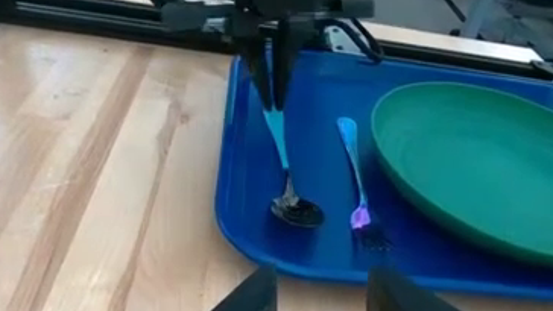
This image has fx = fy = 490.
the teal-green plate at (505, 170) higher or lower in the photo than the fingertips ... Higher
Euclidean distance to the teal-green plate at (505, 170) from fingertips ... 40.7cm
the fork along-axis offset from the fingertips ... 24.6cm
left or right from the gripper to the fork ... Right
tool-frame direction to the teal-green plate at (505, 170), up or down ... Down
